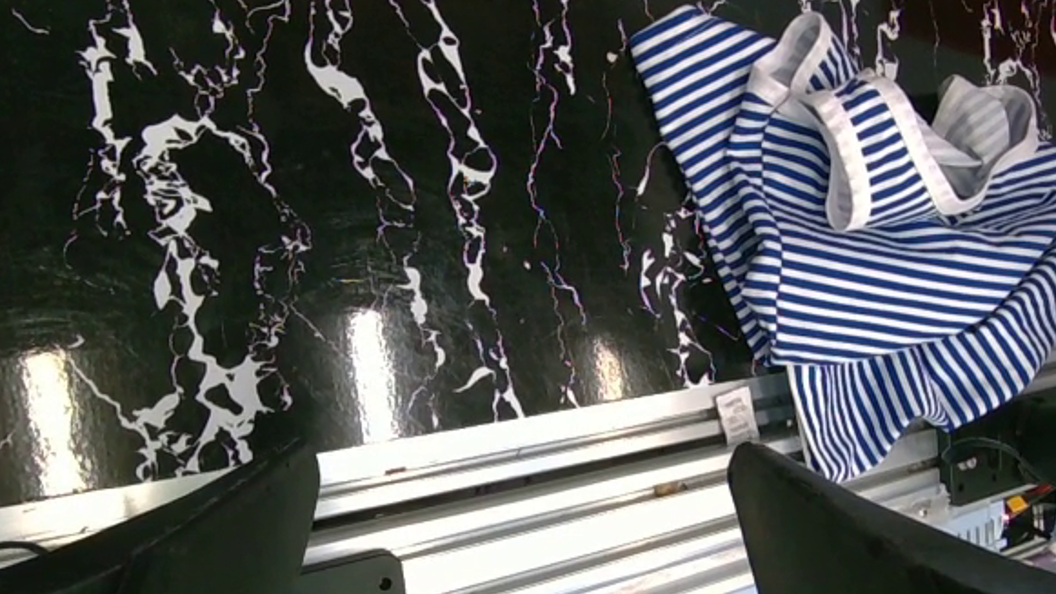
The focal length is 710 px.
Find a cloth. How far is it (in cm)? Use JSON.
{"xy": [902, 257], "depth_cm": 43.5}
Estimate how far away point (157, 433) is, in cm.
31.0
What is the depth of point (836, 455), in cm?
46.8
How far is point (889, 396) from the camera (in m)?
0.477
